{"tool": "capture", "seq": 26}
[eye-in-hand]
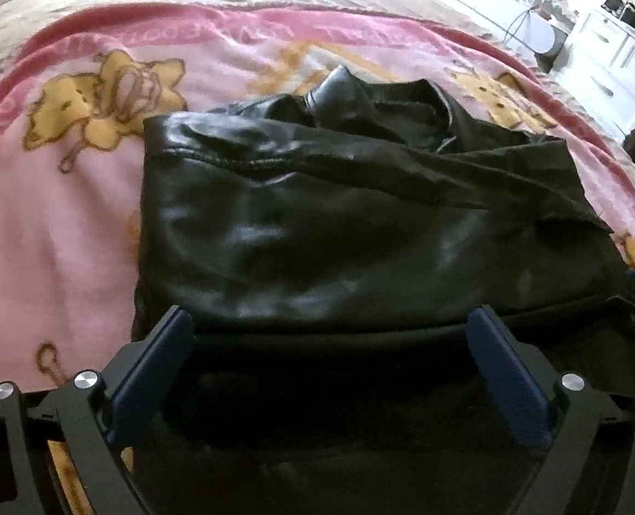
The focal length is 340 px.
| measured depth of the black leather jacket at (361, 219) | 20 centimetres |
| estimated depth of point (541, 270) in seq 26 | 22 centimetres |
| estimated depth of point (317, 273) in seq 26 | 18 centimetres |
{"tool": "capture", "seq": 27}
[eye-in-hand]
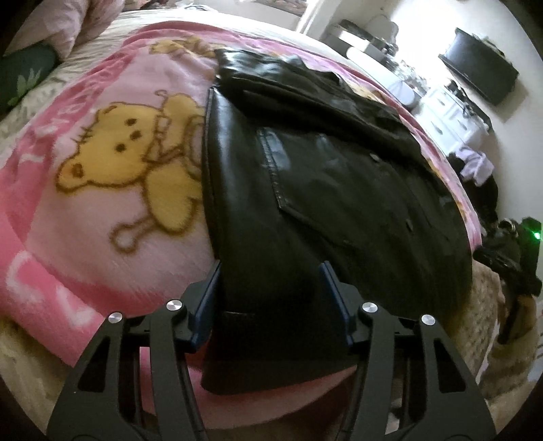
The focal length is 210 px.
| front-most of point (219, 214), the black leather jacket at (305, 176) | point (219, 214) |
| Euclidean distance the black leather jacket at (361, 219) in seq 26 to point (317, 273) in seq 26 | 5 centimetres |
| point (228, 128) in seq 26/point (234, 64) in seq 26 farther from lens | point (234, 64) in seq 26 |
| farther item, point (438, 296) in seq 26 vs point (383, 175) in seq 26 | point (383, 175) in seq 26 |
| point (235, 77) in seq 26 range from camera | 33 centimetres |
